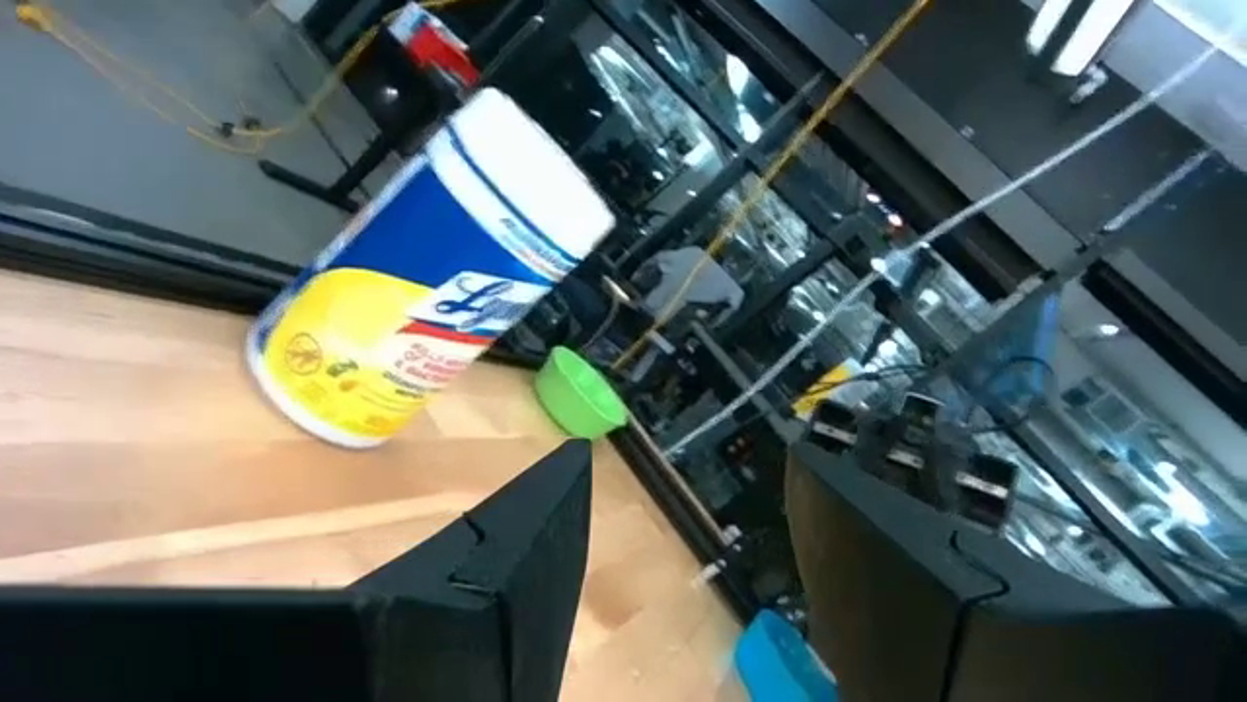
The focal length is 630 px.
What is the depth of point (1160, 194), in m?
2.926
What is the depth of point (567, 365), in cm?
79.3
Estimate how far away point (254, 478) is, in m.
0.310
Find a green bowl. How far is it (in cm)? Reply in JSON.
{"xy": [577, 398], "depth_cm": 69.3}
